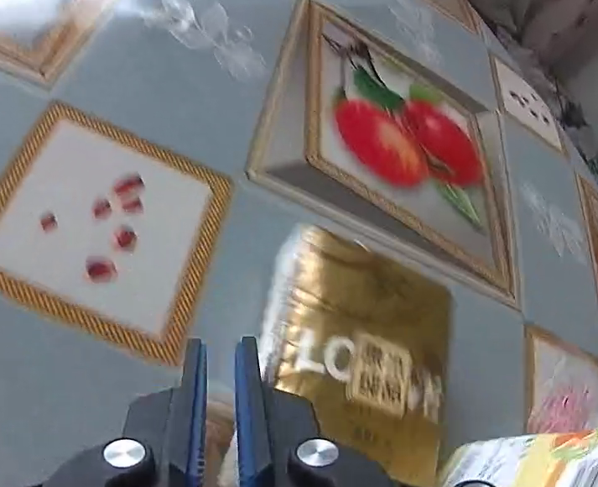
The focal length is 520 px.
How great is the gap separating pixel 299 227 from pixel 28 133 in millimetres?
93

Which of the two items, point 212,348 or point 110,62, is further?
point 110,62

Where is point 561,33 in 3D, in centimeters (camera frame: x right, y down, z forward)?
(84.4, -63.7, 137.1)

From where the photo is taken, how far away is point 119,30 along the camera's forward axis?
0.178 metres

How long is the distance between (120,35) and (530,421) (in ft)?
0.725

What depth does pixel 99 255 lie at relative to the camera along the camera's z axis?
0.443ft

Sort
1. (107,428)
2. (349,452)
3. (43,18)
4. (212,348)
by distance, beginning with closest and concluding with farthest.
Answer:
(349,452), (107,428), (212,348), (43,18)

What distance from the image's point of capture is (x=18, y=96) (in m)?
0.144

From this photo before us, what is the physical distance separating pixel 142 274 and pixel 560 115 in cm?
147.0

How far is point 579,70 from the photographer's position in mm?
1529

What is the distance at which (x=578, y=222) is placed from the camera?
276 mm

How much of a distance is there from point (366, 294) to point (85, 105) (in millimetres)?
107

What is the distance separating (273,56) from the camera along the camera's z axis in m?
0.211

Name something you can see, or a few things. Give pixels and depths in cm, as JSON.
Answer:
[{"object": "table", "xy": [53, 47], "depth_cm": 16.0}, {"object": "gold packet", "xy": [361, 332], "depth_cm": 13.0}]

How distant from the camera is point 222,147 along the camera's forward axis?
0.174 metres

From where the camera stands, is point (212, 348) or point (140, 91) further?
point (140, 91)

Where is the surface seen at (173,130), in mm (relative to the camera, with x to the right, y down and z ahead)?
(-42, -38, 168)

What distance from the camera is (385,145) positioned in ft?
0.712
